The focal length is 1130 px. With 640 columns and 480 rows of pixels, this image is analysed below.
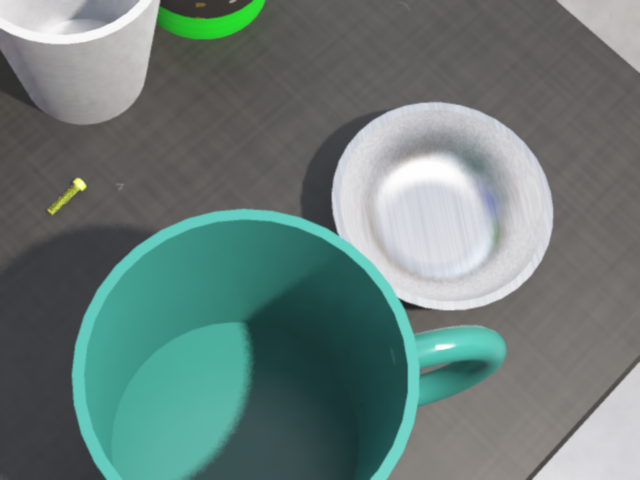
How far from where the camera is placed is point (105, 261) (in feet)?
1.339

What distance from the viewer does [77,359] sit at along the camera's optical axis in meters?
0.291

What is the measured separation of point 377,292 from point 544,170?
6.04 inches

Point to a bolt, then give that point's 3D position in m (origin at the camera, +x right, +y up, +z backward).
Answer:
[67,195], at (-0.092, 0.016, -0.412)

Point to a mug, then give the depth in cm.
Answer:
(258, 357), 39.7 cm

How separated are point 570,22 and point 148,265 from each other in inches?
9.20

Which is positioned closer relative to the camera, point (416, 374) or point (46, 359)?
point (416, 374)

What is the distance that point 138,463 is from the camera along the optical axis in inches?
14.97

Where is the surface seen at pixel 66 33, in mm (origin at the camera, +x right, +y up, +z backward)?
(-97, 79, -434)

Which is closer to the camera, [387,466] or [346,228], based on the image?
[387,466]

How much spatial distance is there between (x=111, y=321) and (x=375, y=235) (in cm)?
12.9

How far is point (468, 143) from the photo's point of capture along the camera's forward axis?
424 mm

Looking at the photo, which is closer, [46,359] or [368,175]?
[46,359]

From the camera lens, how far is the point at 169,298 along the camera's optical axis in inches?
13.87

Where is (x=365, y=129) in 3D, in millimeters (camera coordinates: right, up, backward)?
(16, 40, -410)

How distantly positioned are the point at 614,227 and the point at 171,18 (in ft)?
0.614

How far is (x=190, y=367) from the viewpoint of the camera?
39.3 cm

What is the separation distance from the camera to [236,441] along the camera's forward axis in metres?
0.386

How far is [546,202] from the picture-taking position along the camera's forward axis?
1.334 feet
